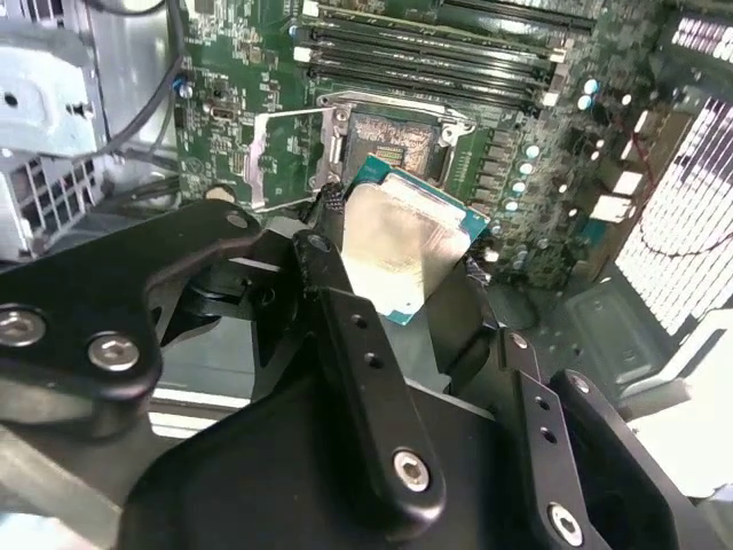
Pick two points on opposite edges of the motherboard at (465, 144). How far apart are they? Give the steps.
Physical span ≈ 29.5 cm
Edge pixels: (178, 144), (625, 144)
Span in pixels = 625 − 178 = 447 px
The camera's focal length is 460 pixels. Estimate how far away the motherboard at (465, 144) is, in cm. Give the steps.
Depth = focal length × physical span / span in pixels = 460 × 29.5 / 447 = 30.4 cm
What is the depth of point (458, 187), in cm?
32.0
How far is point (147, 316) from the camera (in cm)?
6.8
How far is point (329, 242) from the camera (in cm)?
11.6
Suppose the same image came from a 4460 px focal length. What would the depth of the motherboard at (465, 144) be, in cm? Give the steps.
Depth = focal length × physical span / span in pixels = 4460 × 29.5 / 447 = 294.3 cm
